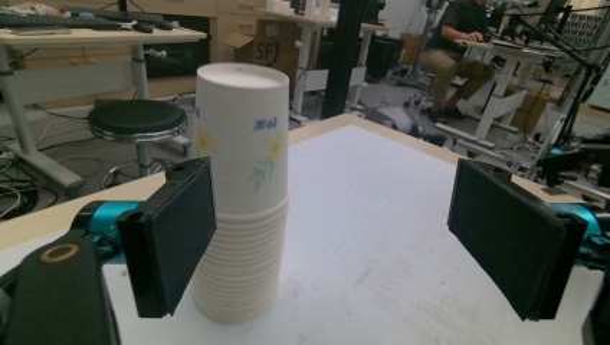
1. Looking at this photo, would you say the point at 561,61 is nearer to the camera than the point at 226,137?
no
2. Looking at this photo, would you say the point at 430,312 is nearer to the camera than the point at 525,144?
yes
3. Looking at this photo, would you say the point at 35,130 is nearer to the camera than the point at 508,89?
yes
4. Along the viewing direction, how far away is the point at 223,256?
around 0.7 ft
